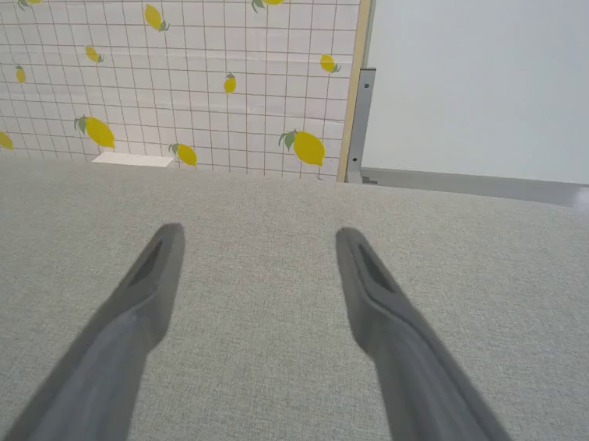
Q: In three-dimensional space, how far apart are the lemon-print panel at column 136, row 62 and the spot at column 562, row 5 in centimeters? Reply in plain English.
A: Roughly 102.0 centimetres.
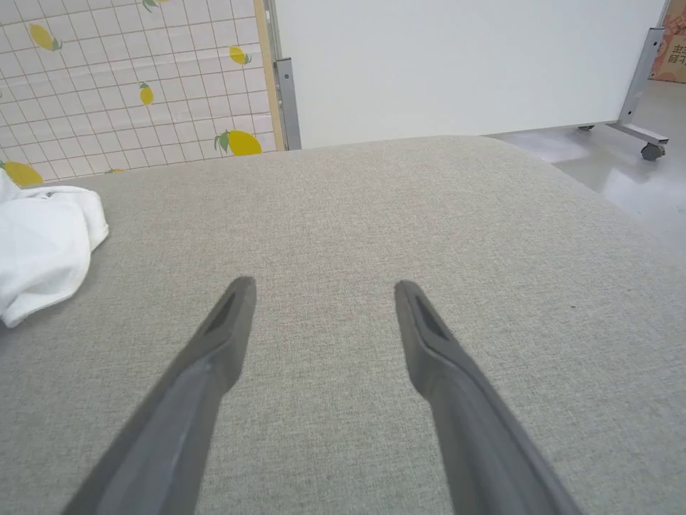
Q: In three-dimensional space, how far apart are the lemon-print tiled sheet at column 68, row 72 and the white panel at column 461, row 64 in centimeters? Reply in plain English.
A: Roughly 103.8 centimetres.
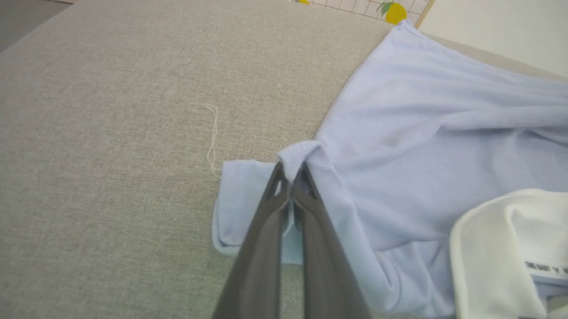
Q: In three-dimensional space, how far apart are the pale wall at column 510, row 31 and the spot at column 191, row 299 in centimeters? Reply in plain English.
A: Roughly 146.4 centimetres.
